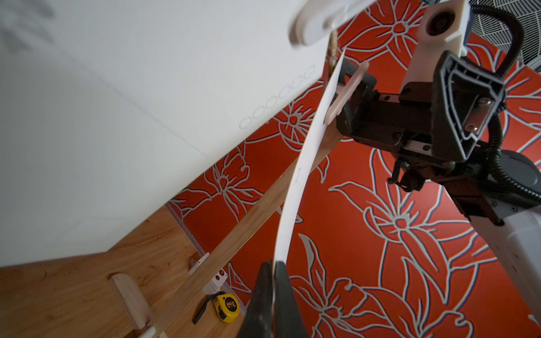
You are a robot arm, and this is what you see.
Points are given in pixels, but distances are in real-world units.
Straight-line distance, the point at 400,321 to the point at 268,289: 25 inches.
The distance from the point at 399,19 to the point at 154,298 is 35 inches.
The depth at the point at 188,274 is 18 inches.
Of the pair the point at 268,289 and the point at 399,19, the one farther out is the point at 399,19.
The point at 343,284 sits 21 inches from the camera.
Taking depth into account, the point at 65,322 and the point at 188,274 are 9 inches apart.
